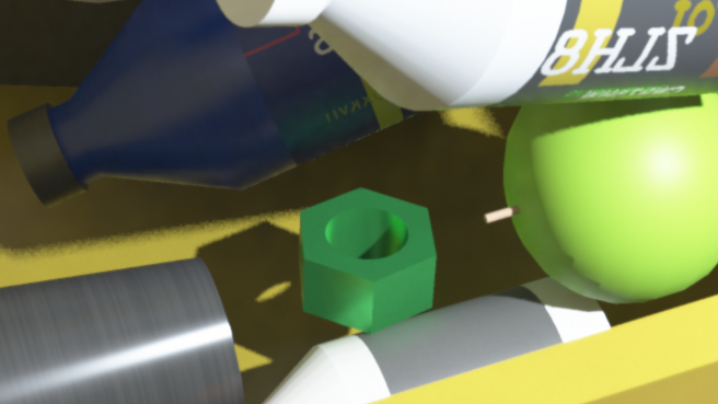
The distance between the lens and the nut @ x=366, y=283 is 47 centimetres.
Between the nut @ x=366, y=283 and the cup @ x=70, y=370, the distance is 9 centimetres.
Measured from the camera, the closer of the cup @ x=70, y=370 and point x=554, y=56 is point x=554, y=56.
Point x=624, y=122 appears at a camera distance of 44 centimetres.
Point x=29, y=379 sits 45 centimetres from the camera.
The image puts point x=444, y=299 at a depth of 54 centimetres.
The Euclidean distance from point x=707, y=142 to point x=444, y=299 measures 13 centimetres.
From the lens, point x=178, y=288 is about 47 centimetres away.
